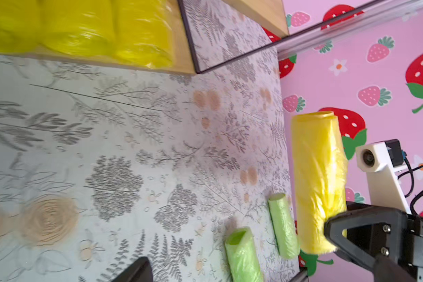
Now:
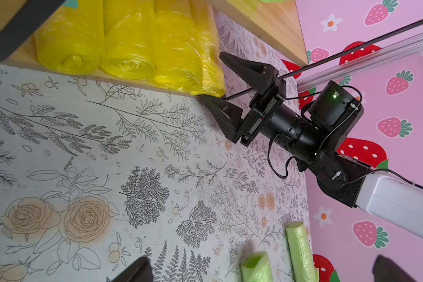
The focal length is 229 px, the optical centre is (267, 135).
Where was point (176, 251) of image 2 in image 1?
[156, 239]
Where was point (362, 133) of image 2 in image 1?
[342, 103]
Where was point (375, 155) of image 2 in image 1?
[354, 124]
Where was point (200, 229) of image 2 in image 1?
[180, 213]
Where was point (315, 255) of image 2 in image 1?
[297, 222]
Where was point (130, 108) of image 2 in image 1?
[87, 89]
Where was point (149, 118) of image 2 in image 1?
[112, 100]
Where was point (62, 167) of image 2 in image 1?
[8, 165]
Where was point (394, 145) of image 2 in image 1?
[373, 114]
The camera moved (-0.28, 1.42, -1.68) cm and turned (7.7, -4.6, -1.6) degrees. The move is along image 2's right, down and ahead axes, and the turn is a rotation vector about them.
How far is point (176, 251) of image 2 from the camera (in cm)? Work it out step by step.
Match in image 1: (156, 239)
Lens distortion: small, but non-square pixels can throw off triangulation
Depth by eye ~ 28.1 cm
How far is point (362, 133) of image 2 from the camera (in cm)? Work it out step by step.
Match in image 1: (342, 103)
Lens distortion: small
With the camera's turn undone = (342, 103) rotated by (-7.7, 4.6, 1.6) degrees = (363, 136)
Disparity in y = 136 - 133 = 3 px, too small to triangulate
Depth by eye ~ 75.3 cm
